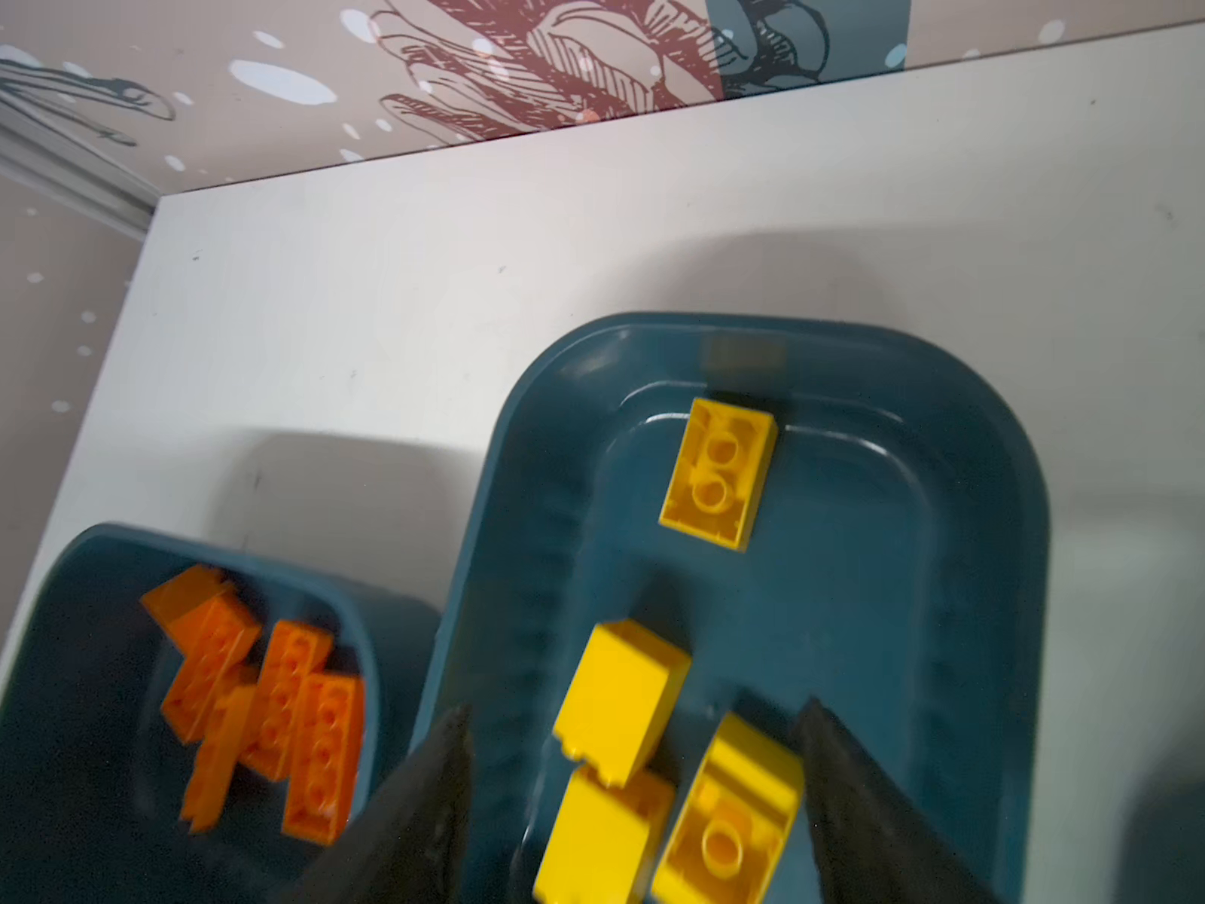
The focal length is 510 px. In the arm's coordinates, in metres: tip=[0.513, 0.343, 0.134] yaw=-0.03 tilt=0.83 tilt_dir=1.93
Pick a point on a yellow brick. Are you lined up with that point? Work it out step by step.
Yellow brick: at (608, 826)
Going straight down, the gripper lands at: (749, 665)
Error right in the image ≈ -0.045 m
Error up in the image ≈ -0.046 m
Image right, in the arm's axes = (cos(yaw), sin(yaw)) = (cos(-0.03), sin(-0.03)) = (1.000, -0.030)
Image up, in the arm's axes = (-sin(yaw), cos(yaw)) = (0.030, 1.000)
Move = error right * image right + error up * image up = -0.045 * (1.000, -0.030) + (-0.046) * (0.030, 1.000) = (-0.046, -0.045) m
Goal = tip + move = (0.513, 0.343) + (-0.046, -0.045) = (0.467, 0.298) m
Length of the move = sqrt((-0.046)^2 + (-0.045)^2) = 0.064 m
Lined up (within 0.02 m)? 0.064 >= 0.02, so no
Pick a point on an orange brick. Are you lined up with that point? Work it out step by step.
Orange brick: at (333, 694)
Going straight down, the gripper lands at: (749, 665)
Error right in the image ≈ -0.203 m
Error up in the image ≈ -0.018 m
Image right, in the arm's axes = (cos(yaw), sin(yaw)) = (cos(-0.03), sin(-0.03)) = (1.000, -0.030)
Image up, in the arm's axes = (-sin(yaw), cos(yaw)) = (0.030, 1.000)
Move = error right * image right + error up * image up = -0.203 * (1.000, -0.030) + (-0.018) * (0.030, 1.000) = (-0.204, -0.012) m
Goal = tip + move = (0.513, 0.343) + (-0.204, -0.012) = (0.309, 0.331) m
Length of the move = sqrt((-0.204)^2 + (-0.012)^2) = 0.204 m
Lined up (within 0.02 m)? 0.204 >= 0.02, so no
